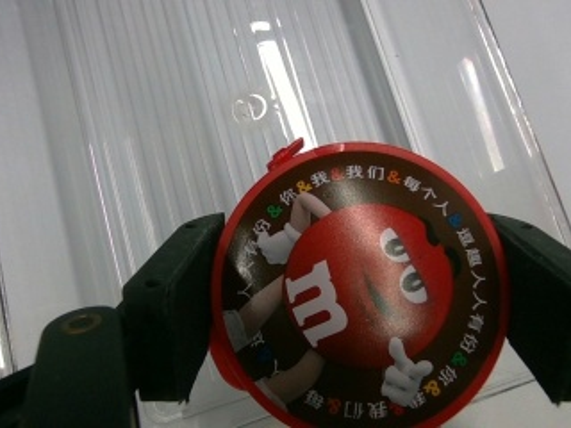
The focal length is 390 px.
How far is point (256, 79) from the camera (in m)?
0.194
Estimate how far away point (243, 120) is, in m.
0.190
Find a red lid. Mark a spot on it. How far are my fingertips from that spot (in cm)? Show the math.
Where the fingertips would meet: at (351, 236), depth ≈ 11.2 cm
Red lid: at (361, 280), depth ≈ 8.2 cm
Forward = object depth - fingertip depth = 8.2 - 11.2 = -3.0 cm
Right of the fingertips ≈ 0.0 cm
Down from the fingertips ≈ 0.8 cm
Total distance = √(forward² + right² + down²) = √((-3.0)² + 0.0² + 0.8²) = 3.1 cm
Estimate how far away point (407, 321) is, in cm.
8.2
